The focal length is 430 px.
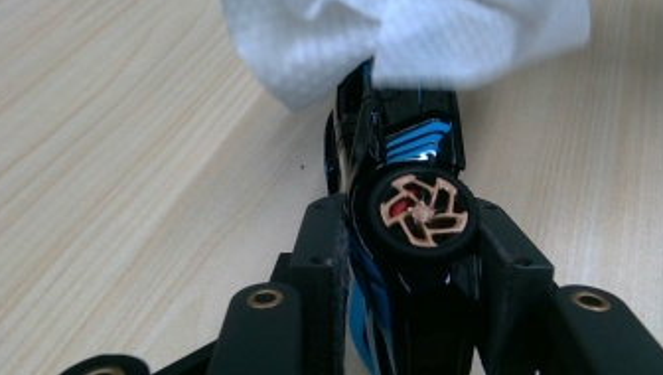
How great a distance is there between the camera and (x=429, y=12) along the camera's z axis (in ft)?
0.342

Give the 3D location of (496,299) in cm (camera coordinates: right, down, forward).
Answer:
(2.9, 2.0, 7.3)

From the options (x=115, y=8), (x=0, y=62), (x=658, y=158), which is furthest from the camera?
(x=115, y=8)

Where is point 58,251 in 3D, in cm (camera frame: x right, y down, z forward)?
(-10.0, 2.4, 16.3)

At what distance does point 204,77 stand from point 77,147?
0.064 meters

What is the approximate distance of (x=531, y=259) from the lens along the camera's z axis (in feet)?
0.232

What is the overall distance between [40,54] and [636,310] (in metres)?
0.297

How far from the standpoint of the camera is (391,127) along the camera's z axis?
0.310 feet

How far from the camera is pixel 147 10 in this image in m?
0.257

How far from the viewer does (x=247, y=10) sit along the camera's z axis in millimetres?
108

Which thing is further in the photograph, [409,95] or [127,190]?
[127,190]

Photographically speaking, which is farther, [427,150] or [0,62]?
[0,62]

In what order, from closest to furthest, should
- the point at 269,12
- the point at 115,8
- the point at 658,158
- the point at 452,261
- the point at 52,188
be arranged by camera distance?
the point at 452,261, the point at 269,12, the point at 658,158, the point at 52,188, the point at 115,8

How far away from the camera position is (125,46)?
0.781 ft

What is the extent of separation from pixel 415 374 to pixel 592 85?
170 millimetres

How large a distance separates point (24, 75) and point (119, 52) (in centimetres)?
4.7

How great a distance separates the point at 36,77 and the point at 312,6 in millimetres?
190

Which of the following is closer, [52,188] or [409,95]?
[409,95]

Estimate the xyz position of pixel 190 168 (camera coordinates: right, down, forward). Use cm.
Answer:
(-5.8, -0.8, 18.1)

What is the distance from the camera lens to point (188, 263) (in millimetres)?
154

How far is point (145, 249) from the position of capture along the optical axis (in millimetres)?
160

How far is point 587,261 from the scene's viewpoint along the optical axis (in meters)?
0.138
